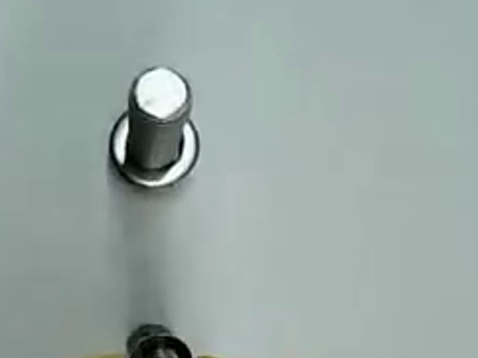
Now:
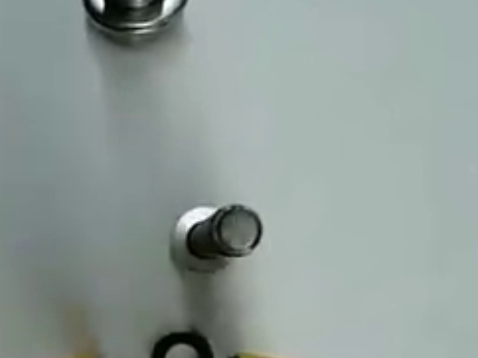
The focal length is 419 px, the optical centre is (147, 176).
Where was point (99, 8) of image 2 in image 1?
[120, 160]
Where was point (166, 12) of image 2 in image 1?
[174, 177]
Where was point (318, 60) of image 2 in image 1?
[290, 224]
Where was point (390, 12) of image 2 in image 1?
[364, 182]
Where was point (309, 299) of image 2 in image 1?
out of view
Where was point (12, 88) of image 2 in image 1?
[39, 205]
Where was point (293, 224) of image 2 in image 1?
[238, 352]
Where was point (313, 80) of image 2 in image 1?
[280, 241]
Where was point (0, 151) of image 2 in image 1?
[24, 256]
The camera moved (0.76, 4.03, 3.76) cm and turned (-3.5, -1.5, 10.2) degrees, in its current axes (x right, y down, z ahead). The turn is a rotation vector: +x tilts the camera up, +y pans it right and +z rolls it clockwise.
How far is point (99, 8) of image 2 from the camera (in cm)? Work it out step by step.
Same point in image 1: (120, 160)
Lens distortion: too large to triangulate
Depth ≈ 12.9 cm
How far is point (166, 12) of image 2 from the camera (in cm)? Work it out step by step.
Same point in image 1: (174, 177)
Lens distortion: too large to triangulate
Depth ≈ 12.8 cm
